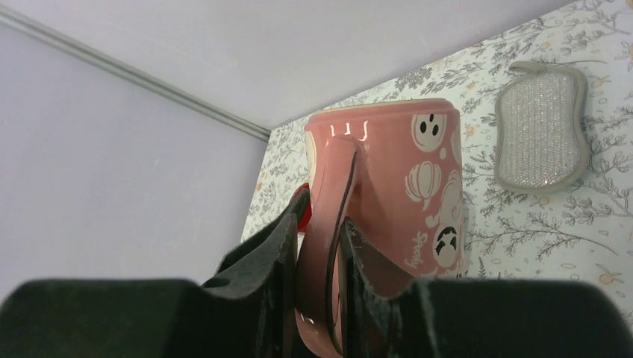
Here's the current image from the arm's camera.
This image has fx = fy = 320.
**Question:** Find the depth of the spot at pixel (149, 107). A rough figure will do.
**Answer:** 86 centimetres

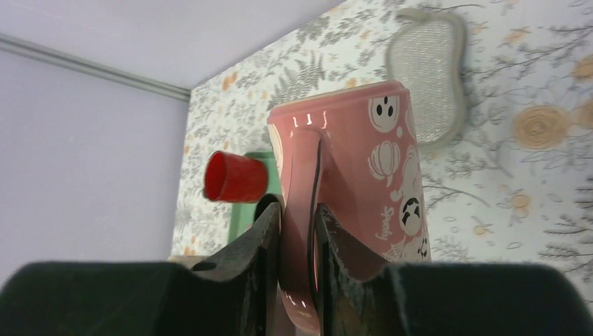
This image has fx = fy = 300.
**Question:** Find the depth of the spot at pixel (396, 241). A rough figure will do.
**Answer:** 15 centimetres

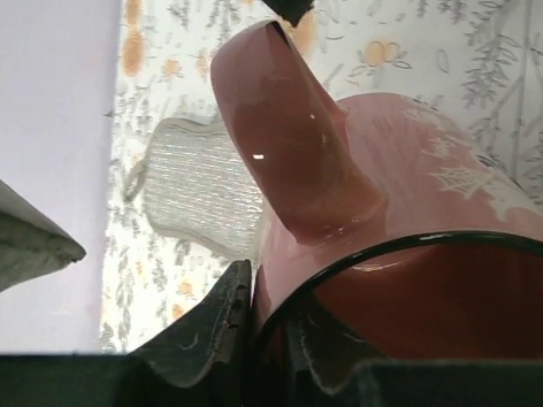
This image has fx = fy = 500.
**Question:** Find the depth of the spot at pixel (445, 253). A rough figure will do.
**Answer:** 16 centimetres

